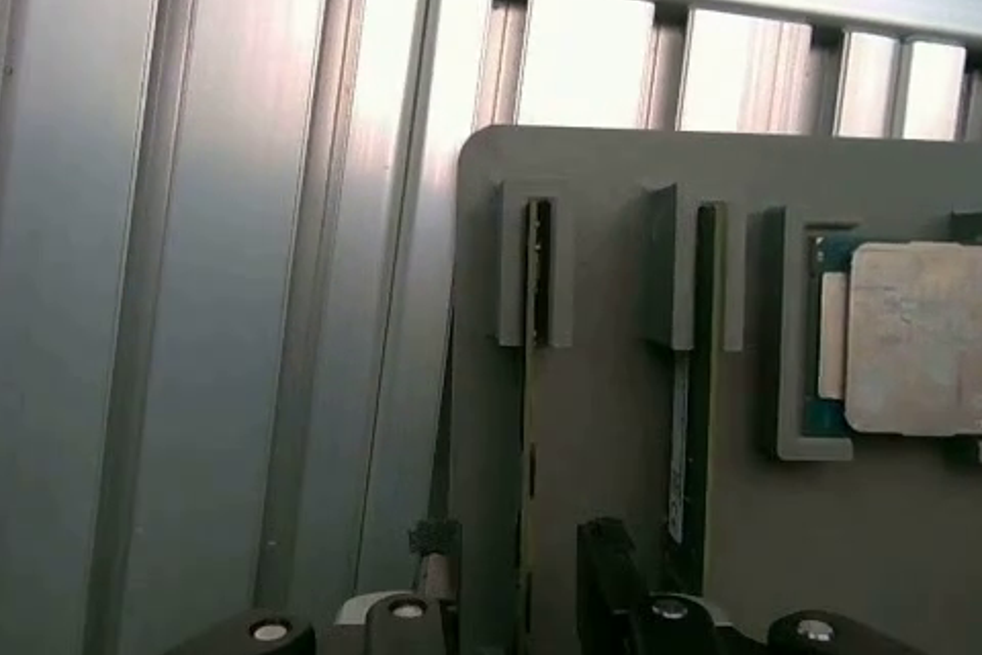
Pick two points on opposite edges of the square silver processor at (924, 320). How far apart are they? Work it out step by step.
Physical span ~ 4.3 cm
Endpoints: (921, 435), (927, 243)
Apparent span = sqrt((927 - 921)**2 + (435 - 243)**2) = 192 px
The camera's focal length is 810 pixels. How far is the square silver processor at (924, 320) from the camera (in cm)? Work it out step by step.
Depth = focal length * physical span / apparent span = 810 * 4.3 / 192 = 18.1 cm
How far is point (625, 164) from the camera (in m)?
0.192
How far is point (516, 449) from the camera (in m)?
0.191
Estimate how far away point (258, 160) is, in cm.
19.5
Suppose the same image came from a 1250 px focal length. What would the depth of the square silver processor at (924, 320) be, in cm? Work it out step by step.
Depth = focal length * physical span / apparent span = 1250 * 4.3 / 192 = 28.0 cm
